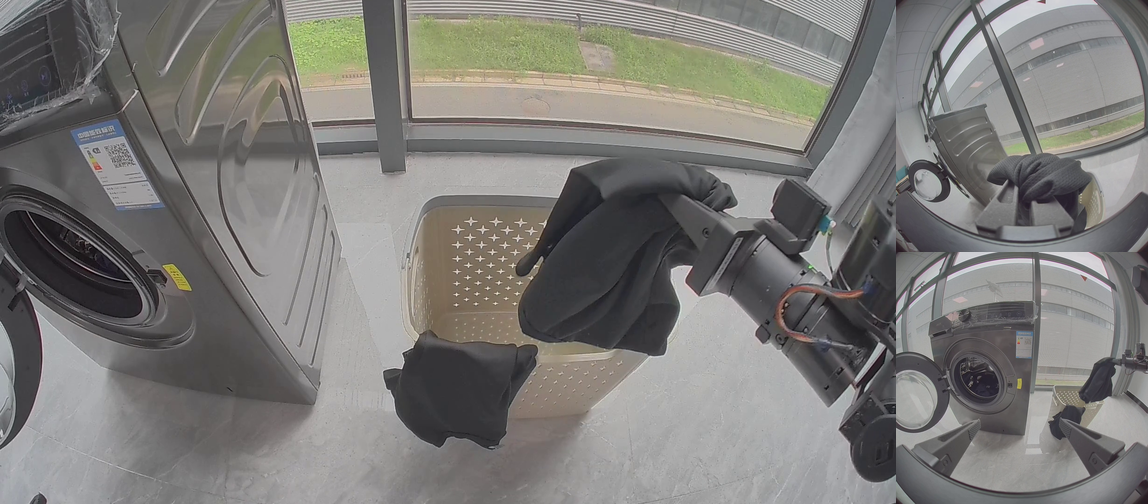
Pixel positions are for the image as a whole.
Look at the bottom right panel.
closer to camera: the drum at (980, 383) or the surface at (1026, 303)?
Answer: The surface at (1026, 303).
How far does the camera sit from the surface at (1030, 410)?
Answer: About 882 mm.
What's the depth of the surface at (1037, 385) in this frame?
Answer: About 1261 mm.
